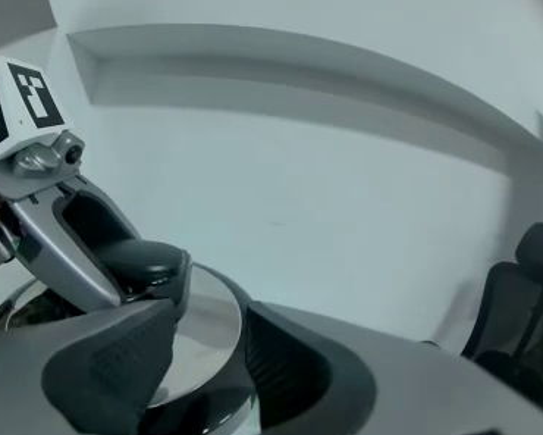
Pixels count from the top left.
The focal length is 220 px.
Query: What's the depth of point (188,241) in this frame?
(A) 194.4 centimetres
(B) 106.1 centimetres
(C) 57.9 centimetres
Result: (C) 57.9 centimetres
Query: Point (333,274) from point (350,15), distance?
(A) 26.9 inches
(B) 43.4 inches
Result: (A) 26.9 inches
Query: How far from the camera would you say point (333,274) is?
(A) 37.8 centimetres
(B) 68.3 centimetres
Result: (B) 68.3 centimetres
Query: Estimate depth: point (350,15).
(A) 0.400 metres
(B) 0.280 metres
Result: (A) 0.400 metres
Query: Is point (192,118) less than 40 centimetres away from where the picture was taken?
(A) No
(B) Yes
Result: (A) No
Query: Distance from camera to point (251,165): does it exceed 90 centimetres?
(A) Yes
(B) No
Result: (B) No
